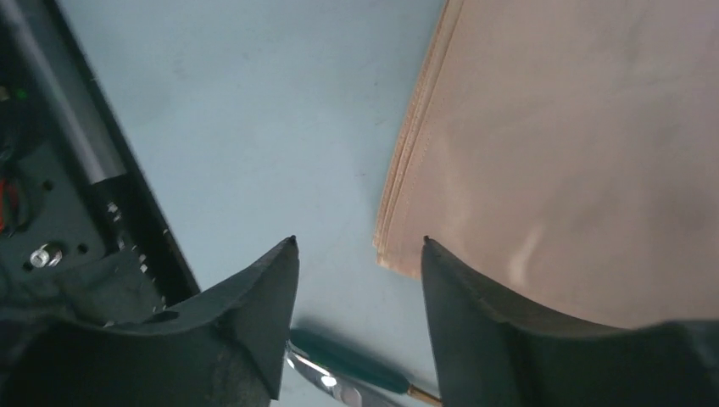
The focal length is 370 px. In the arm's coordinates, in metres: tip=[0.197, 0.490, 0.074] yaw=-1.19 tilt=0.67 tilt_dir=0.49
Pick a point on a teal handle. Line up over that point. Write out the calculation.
Teal handle: at (345, 364)
Where the gripper would land: (368, 209)
Gap right in the image ~ -0.013 m
Gap up in the image ~ -0.098 m
Image right, in the arm's axes = (cos(yaw), sin(yaw)) = (cos(-1.19), sin(-1.19)) = (0.372, -0.928)
Image up, in the arm's axes = (-sin(yaw), cos(yaw)) = (0.928, 0.372)
Move = gap right * image right + gap up * image up = -0.013 * (0.372, -0.928) + (-0.098) * (0.928, 0.372) = (-0.096, -0.024) m
Target = tip + move = (0.197, 0.490) + (-0.096, -0.024) = (0.101, 0.466) m
Distance to move = sqrt((-0.096)**2 + (-0.024)**2) = 0.099 m
Already lined up (within 0.02 m)? 0.099 >= 0.02, so no
